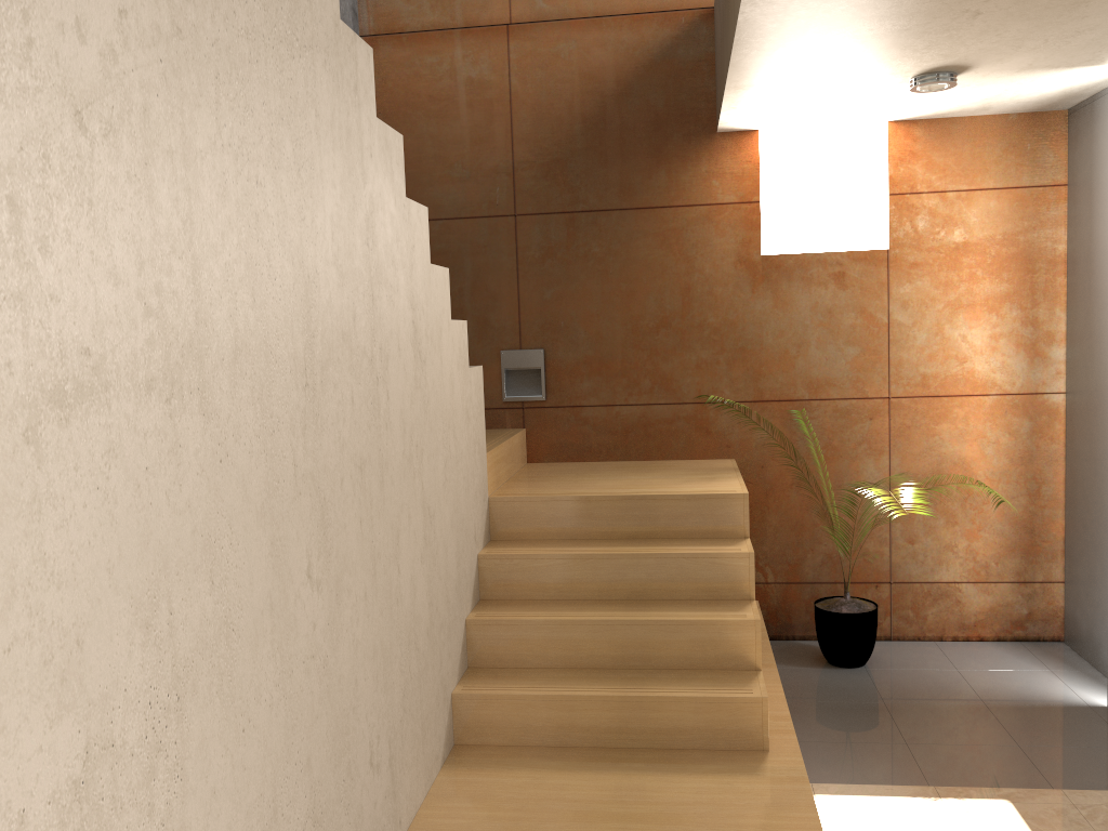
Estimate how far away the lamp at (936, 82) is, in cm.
375.9
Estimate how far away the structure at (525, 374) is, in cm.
491.6
